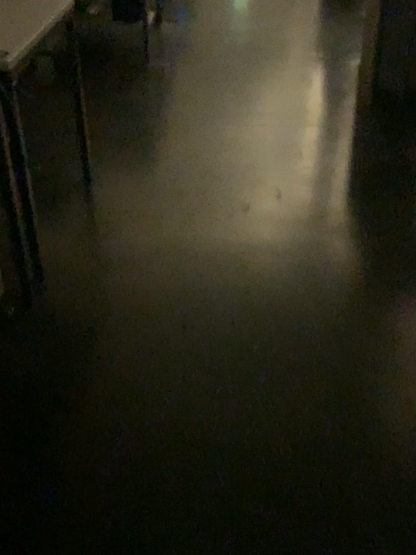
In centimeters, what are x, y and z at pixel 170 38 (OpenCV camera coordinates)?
(-25, -155, 477)

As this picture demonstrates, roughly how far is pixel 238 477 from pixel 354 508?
27 centimetres

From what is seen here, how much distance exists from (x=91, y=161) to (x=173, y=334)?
1272mm

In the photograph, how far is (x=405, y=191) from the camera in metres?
2.96

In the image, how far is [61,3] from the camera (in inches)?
105

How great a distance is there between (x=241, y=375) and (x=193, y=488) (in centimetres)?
42

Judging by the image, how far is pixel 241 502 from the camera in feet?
5.51

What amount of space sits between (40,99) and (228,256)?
6.08 feet

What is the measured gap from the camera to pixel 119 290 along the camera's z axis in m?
2.39

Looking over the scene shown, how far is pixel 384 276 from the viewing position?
2.46 metres

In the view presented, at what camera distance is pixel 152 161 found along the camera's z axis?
3.21 meters

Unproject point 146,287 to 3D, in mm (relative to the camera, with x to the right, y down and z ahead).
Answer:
(-202, 31, 2409)

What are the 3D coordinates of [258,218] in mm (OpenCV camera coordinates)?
(193, -223, 2790)

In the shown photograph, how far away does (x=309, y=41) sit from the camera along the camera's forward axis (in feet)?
15.5

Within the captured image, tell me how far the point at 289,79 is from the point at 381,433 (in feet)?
8.92

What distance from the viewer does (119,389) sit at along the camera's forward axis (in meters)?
2.00

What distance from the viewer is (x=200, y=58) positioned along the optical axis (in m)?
4.42
